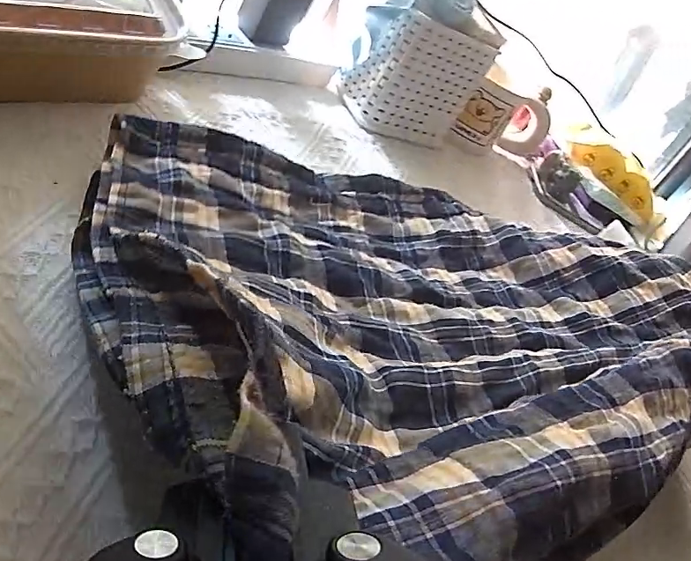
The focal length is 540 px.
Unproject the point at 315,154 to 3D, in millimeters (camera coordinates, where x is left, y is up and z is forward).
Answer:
(21, 91, 386)

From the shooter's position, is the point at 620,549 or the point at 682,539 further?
the point at 682,539

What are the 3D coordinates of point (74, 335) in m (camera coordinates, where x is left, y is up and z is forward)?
(0.110, -0.023, 0.201)

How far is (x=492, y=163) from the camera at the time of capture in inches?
21.48

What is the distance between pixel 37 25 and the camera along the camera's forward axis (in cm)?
23.6

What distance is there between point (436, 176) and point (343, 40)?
0.149 meters

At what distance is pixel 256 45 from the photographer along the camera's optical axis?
1.344 feet

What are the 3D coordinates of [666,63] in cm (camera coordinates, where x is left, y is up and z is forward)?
(-116.7, 75.7, 156.4)

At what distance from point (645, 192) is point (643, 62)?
145.3cm

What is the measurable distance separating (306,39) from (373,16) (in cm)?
8.1

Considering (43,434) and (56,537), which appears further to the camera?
(43,434)

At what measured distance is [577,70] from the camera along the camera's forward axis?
1890 millimetres

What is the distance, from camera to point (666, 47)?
1.548 m

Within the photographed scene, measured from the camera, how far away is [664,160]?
96.8 cm

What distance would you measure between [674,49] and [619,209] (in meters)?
1.463

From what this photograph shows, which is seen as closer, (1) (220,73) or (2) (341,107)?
(1) (220,73)

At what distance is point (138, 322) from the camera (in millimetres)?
133

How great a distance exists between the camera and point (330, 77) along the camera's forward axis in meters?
0.468

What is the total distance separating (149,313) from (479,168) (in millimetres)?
443

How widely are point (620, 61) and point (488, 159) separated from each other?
5.344 feet

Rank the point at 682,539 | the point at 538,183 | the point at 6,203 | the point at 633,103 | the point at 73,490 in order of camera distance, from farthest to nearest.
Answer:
the point at 633,103, the point at 538,183, the point at 682,539, the point at 6,203, the point at 73,490

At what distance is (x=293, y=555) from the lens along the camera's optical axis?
7.8 cm

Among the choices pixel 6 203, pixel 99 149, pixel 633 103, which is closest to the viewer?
pixel 6 203
